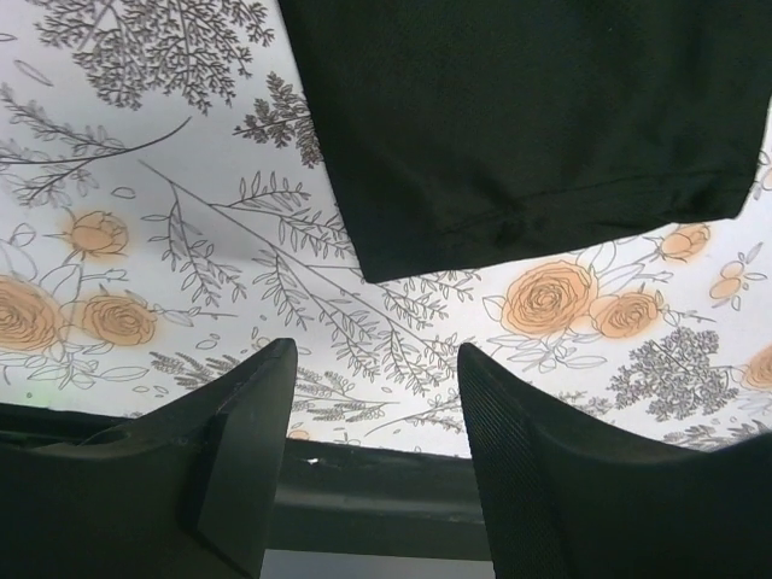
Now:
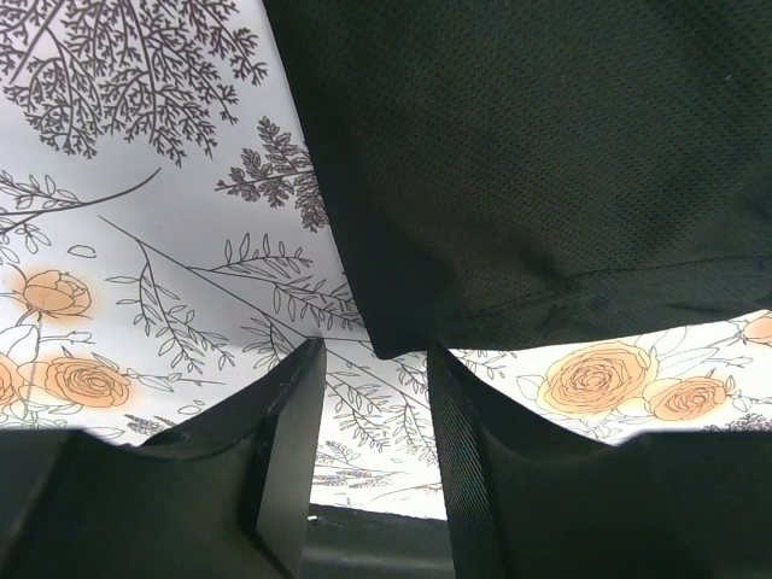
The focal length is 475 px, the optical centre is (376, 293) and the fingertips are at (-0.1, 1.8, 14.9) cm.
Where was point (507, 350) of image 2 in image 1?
[471, 270]
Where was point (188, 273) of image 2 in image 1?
[210, 209]
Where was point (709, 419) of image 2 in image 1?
[648, 334]
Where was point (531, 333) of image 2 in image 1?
[488, 249]
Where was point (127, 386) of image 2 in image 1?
[153, 322]
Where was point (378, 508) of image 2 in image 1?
[372, 443]
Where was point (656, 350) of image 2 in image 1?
[594, 268]
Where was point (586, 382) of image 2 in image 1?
[541, 302]
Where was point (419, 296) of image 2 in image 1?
[397, 222]
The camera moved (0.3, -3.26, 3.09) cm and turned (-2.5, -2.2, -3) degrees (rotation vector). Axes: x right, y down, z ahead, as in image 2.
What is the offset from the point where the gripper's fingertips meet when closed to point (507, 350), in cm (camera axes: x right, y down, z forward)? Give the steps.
In image 1: (471, 270)
Lens distortion: small
With the camera's turn undone = (471, 270) rotated by (2.5, 2.2, 3) degrees = (492, 254)
Parallax in y = 254 − 350 = -96 px
Pixels from centre = 254 − 293 = -39 px
Depth = (focal length × move down − pixels from centre × move ahead) / parallax = (475 × (-3.26) − (-39) × 3.09) / (-96) = (-1548.5 − (-120.51)) / (-96) = -1427.99 / (-96) = 14.9 cm
Right of the camera = (x − centre x) × depth / focal length = (507 − 376) × 14.9 / 475 = 4.1 cm
Down from the camera = (y − centre y) × depth / focal length = (350 − 293) × 14.9 / 475 = 1.8 cm
From the fingertips = (right, down, depth) − fingertips = (4.1, 1.8, 14.9) − (-0.1, 1.8, 14.9) = (4.2, 0.0, 0.0) cm
Would the fingertips close on that exact spot? maybe
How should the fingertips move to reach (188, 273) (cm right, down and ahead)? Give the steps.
In image 1: (210, 209)
Lens distortion: small
With the camera's turn undone = (210, 209) rotated by (2.5, 2.2, 3) degrees = (234, 181)
Parallax in y = 181 − 273 = -92 px
Pixels from centre = 181 − 293 = -112 px
Depth = (focal length × move down − pixels from centre × move ahead) / parallax = (475 × (-3.26) − (-112) × 3.09) / (-92) = (-1548.5 − (-346.08)) / (-92) = -1202.42 / (-92) = 13.1 cm
Right of the camera = (x − centre x) × depth / focal length = (188 − 376) × 13.1 / 475 = -5.2 cm
Down from the camera = (y − centre y) × depth / focal length = (273 − 293) × 13.1 / 475 = -0.6 cm
From the fingertips = (right, down, depth) − fingertips = (-5.2, -0.6, 13.1) − (-0.1, 1.8, 14.9) = (-5.1, -2.4, -1.8) cm
Would the fingertips close on that exact spot? no
